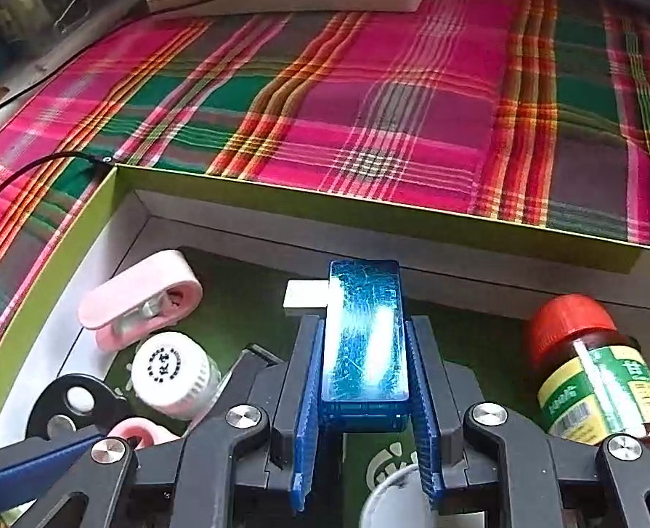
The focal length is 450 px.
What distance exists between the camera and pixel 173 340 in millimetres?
141

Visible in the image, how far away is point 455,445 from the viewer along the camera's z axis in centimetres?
7.5

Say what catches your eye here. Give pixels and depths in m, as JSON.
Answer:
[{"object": "blue USB stick", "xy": [364, 341], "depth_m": 0.113}]

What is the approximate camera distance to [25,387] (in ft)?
0.479

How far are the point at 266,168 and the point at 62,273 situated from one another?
0.345ft

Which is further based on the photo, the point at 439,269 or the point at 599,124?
the point at 599,124

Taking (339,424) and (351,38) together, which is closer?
(339,424)

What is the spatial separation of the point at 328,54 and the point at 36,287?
0.210 meters

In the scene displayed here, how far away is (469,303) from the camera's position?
145 mm

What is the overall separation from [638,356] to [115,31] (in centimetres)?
46.0

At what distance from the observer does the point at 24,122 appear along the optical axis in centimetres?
30.3

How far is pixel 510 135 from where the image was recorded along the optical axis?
0.614ft

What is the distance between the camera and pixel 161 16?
0.354 meters

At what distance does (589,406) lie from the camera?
0.082 m

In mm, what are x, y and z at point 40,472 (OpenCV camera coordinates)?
(-86, 65, 104)

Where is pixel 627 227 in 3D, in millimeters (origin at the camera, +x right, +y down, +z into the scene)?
(122, -12, 151)

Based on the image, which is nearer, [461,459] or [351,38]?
[461,459]

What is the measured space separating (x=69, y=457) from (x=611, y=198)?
0.221m
